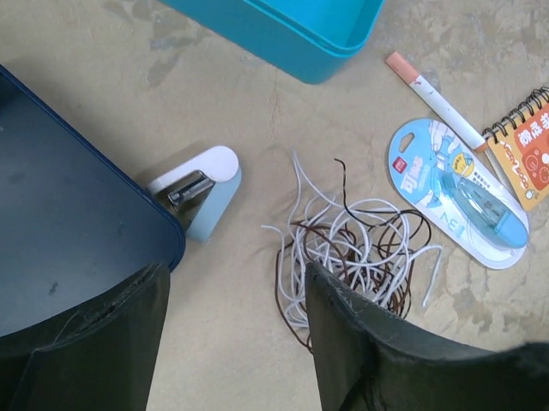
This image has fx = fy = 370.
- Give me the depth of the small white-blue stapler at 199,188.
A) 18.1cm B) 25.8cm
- B
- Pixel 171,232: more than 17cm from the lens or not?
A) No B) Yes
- B
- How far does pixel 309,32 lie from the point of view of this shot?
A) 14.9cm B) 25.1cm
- B
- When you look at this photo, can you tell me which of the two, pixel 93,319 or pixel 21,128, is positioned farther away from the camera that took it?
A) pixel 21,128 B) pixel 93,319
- A
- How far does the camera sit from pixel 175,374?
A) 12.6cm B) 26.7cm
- B
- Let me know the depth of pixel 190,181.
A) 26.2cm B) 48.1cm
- A
